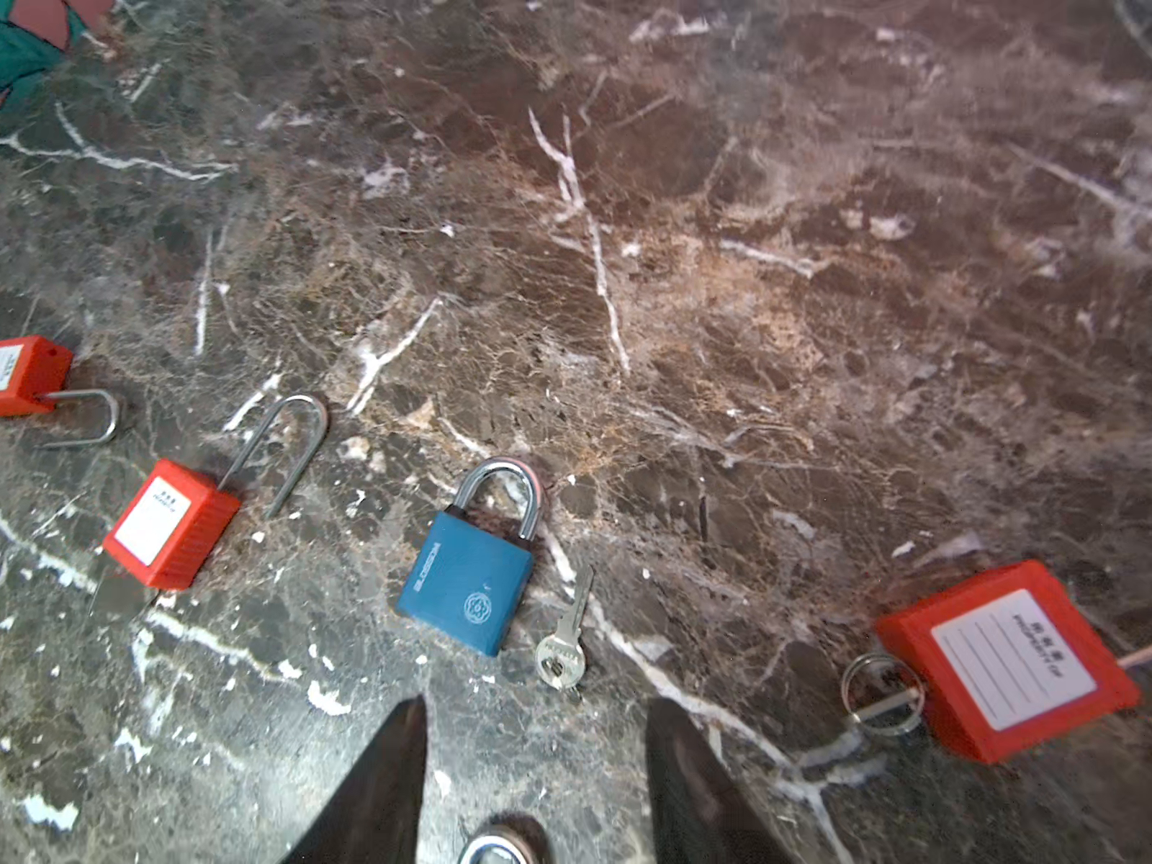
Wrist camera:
If the wrist camera rolled 180 degrees about its lens axis, on which side of the blue padlock would the lock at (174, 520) appear, right or left?
Answer: right
Which sideways nudge to the lock is the risky one with the shackle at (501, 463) nearby, right or left from the camera's view?
Answer: right
